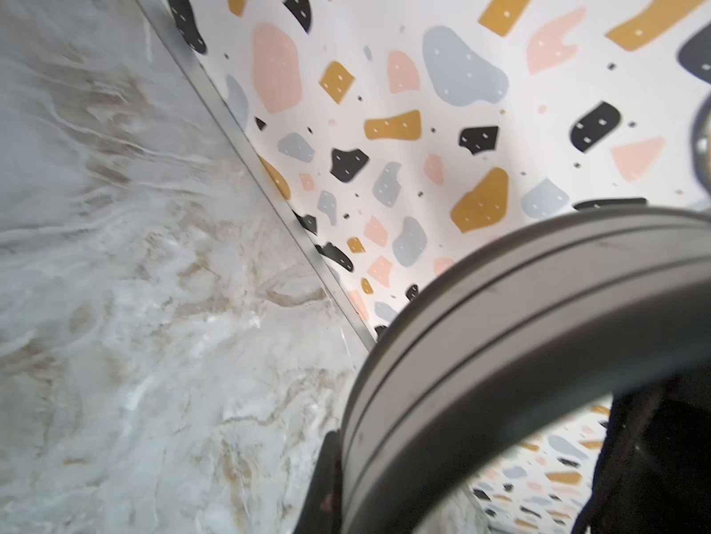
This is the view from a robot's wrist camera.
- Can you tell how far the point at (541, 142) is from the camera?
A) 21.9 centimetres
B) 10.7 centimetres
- A
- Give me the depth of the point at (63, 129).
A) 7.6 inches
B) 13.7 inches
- A
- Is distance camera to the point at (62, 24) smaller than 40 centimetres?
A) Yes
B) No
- A
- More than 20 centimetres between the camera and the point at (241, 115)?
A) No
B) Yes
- B
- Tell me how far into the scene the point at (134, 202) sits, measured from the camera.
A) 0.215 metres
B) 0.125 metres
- A
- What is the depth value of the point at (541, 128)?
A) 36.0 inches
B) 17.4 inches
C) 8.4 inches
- C
